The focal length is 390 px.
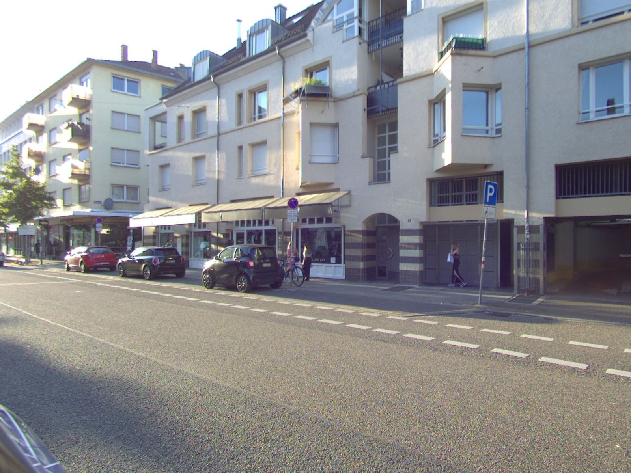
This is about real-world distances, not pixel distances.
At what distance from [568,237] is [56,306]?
16919 millimetres

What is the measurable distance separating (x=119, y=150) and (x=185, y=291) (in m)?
26.1

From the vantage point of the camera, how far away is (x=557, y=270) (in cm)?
1457

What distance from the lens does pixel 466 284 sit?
13541 millimetres

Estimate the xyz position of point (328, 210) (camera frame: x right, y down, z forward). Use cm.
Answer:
(50, -98, 1507)

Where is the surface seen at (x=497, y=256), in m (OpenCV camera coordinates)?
(6.34, 0.68, 13.48)

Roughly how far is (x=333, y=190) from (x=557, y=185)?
8463 millimetres

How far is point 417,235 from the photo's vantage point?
553 inches

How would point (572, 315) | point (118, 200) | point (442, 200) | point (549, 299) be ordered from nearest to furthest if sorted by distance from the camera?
point (572, 315), point (549, 299), point (442, 200), point (118, 200)

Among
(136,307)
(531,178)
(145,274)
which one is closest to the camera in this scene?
(136,307)

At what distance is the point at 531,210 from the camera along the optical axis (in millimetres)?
11525

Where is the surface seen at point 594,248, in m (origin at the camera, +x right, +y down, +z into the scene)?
(13.61, 0.58, 18.67)

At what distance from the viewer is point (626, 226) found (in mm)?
20901

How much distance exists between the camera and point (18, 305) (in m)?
9.65

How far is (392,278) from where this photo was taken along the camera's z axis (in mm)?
16283

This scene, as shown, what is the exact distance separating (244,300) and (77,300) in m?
4.31

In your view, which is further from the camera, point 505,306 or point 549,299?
point 549,299

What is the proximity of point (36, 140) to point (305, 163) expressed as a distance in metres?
40.5

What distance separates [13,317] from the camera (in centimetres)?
804

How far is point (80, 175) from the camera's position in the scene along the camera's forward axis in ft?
109

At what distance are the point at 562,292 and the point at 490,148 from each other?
4.91m

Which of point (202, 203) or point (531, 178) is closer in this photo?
point (531, 178)
